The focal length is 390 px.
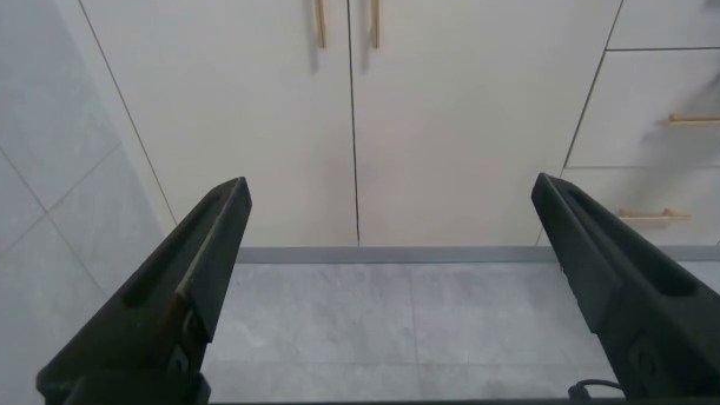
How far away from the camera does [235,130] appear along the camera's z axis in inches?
27.70

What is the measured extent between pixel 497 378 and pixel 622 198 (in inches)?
18.52

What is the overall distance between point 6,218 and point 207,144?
31.6 cm

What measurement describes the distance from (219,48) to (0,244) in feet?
1.30

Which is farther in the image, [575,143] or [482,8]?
[575,143]

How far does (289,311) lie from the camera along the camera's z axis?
894mm

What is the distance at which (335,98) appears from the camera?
2.178ft

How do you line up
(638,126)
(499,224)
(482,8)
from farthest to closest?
(499,224) > (638,126) > (482,8)

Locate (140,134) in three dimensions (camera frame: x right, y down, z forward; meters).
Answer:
(-0.406, -0.125, 0.707)

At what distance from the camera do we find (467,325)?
0.86m

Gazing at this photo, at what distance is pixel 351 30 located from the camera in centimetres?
59.1

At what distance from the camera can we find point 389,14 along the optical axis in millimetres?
577

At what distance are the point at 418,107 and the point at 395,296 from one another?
0.47 metres

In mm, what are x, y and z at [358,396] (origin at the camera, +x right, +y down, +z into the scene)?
(-3, 384, 749)

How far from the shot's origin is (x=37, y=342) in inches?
20.46

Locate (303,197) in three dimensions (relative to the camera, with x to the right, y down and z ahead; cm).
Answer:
(-11.9, -1.1, 80.9)

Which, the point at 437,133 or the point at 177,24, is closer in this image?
the point at 177,24

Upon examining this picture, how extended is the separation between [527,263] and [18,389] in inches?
39.84

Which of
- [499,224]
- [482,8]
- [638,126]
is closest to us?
[482,8]

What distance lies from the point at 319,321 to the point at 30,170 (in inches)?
23.48

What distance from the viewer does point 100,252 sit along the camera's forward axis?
65.2cm

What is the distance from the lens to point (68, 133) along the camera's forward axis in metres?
0.59

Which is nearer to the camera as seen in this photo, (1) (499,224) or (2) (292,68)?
(2) (292,68)
